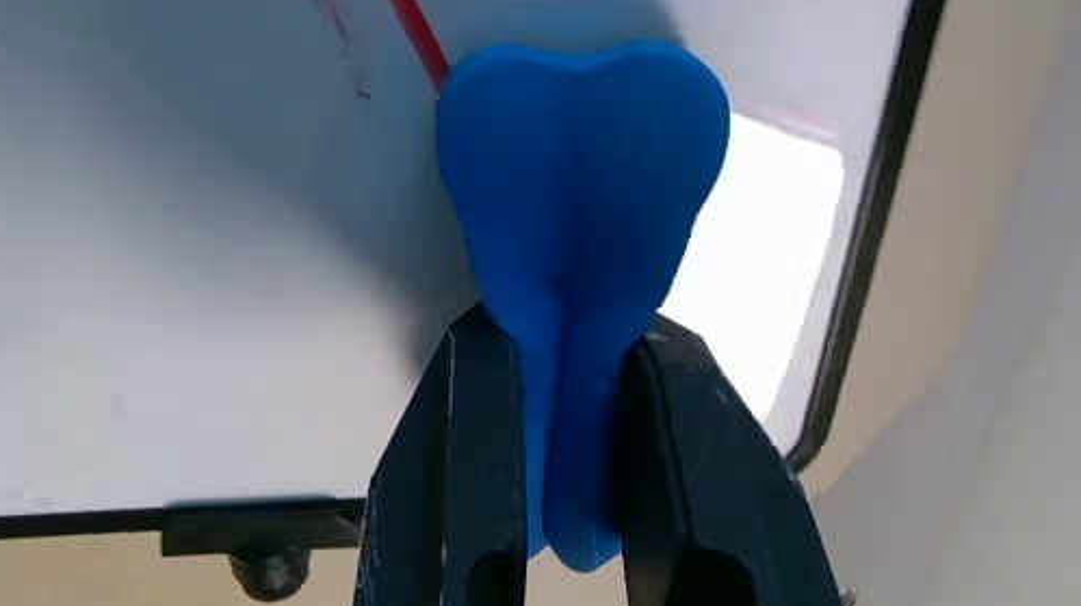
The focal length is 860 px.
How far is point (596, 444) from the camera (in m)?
0.112
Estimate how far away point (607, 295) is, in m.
0.107
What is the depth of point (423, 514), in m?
0.083
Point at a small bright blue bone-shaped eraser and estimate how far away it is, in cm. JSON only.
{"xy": [579, 159], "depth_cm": 10.1}
